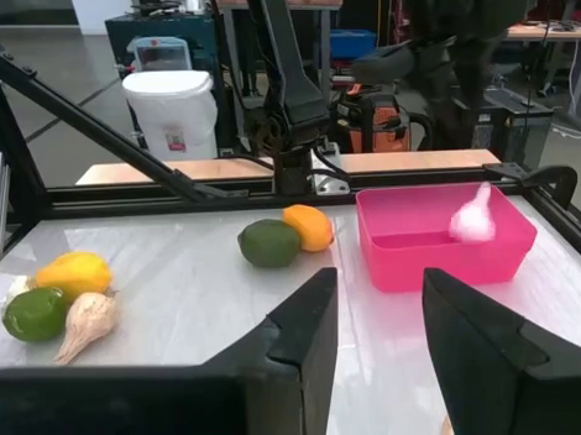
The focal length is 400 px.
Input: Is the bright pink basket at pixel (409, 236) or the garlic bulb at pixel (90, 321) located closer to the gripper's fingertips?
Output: the garlic bulb
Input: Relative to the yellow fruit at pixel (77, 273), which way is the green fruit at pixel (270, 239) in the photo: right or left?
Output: right
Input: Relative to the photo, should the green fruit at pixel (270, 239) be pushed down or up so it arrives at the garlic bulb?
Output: down
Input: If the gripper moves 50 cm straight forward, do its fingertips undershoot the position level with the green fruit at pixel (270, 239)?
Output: nope
